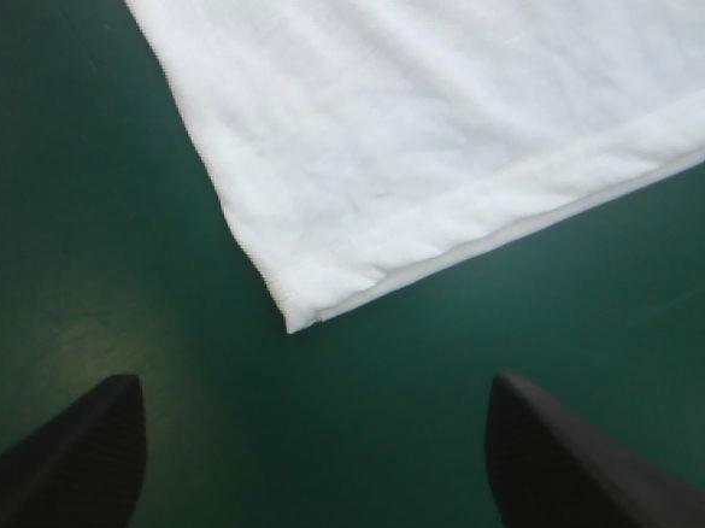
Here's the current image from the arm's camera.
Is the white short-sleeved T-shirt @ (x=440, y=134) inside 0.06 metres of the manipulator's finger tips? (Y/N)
N
